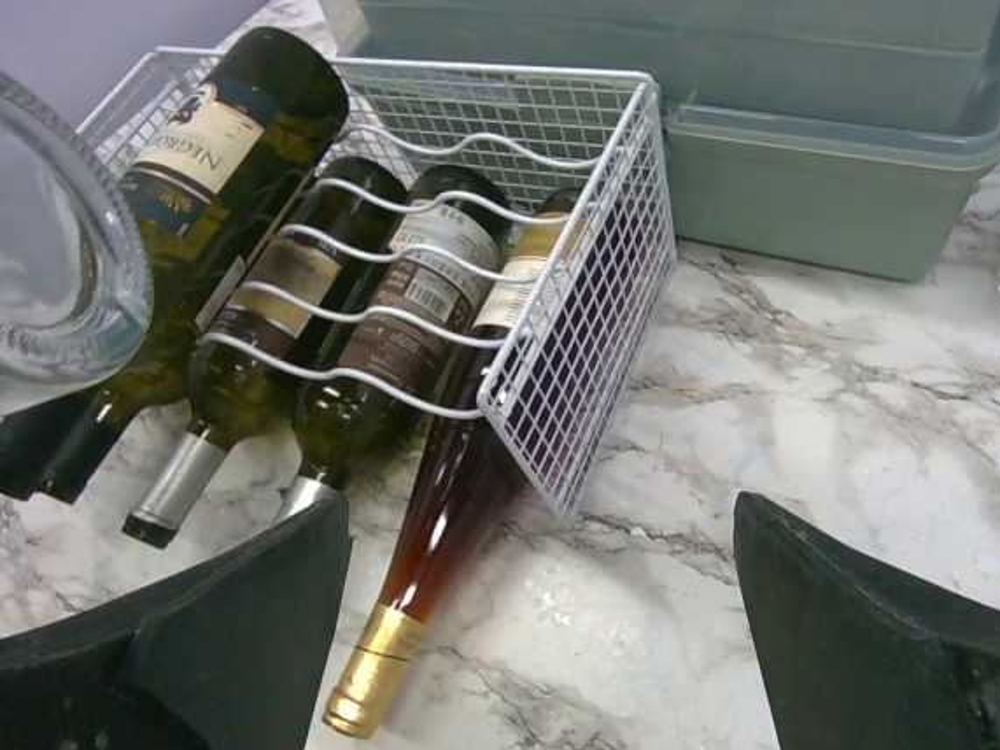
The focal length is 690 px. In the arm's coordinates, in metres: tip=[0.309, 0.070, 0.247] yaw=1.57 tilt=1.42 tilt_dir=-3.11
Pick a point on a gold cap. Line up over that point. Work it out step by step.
Gold cap: at (359, 701)
Going straight down, the gripper lands at: (650, 696)
Gap right in the picture ~ -0.138 m
Gap up in the picture ~ -0.003 m
Picture right, in the arm's axes = (cos(yaw), sin(yaw)) = (cos(1.57), sin(1.57)) = (0.001, 1.000)
Picture up, in the arm's axes = (-sin(yaw), cos(yaw)) = (-1.000, 0.001)
Move = gap right * picture right + gap up * picture up = -0.138 * (0.001, 1.000) + (-0.003) * (-1.000, 0.001) = (0.003, -0.138) m
Goal = tip + move = (0.309, 0.070) + (0.003, -0.138) = (0.312, -0.068) m
Distance to move = sqrt(0.003**2 + (-0.138)**2) = 0.138 m
Lined up already (within 0.02 m)? 0.138 >= 0.02, so no
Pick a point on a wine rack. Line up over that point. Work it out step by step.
Wine rack: at (543, 128)
Going straight down, the gripper lands at: (650, 696)
Gap right in the picture ~ -0.028 m
Gap up in the picture ~ 0.293 m
Picture right, in the arm's axes = (cos(yaw), sin(yaw)) = (cos(1.57), sin(1.57)) = (0.001, 1.000)
Picture up, in the arm's axes = (-sin(yaw), cos(yaw)) = (-1.000, 0.001)
Move = gap right * picture right + gap up * picture up = -0.028 * (0.001, 1.000) + 0.293 * (-1.000, 0.001) = (-0.293, -0.028) m
Goal = tip + move = (0.309, 0.070) + (-0.293, -0.028) = (0.016, 0.042) m
Distance to move = sqrt((-0.293)**2 + (-0.028)**2) = 0.294 m
Lined up already (within 0.02 m)? 0.294 >= 0.02, so no
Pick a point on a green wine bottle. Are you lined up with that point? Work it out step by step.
Green wine bottle: at (242, 398)
Going straight down, the gripper lands at: (650, 696)
Gap right in the picture ~ -0.234 m
Gap up in the picture ~ 0.174 m
Picture right, in the arm's axes = (cos(yaw), sin(yaw)) = (cos(1.57), sin(1.57)) = (0.001, 1.000)
Picture up, in the arm's axes = (-sin(yaw), cos(yaw)) = (-1.000, 0.001)
Move = gap right * picture right + gap up * picture up = -0.234 * (0.001, 1.000) + 0.174 * (-1.000, 0.001) = (-0.174, -0.234) m
Goal = tip + move = (0.309, 0.070) + (-0.174, -0.234) = (0.135, -0.164) m
Distance to move = sqrt((-0.174)**2 + (-0.234)**2) = 0.292 m
Lined up (within 0.02 m)? 0.292 >= 0.02, so no
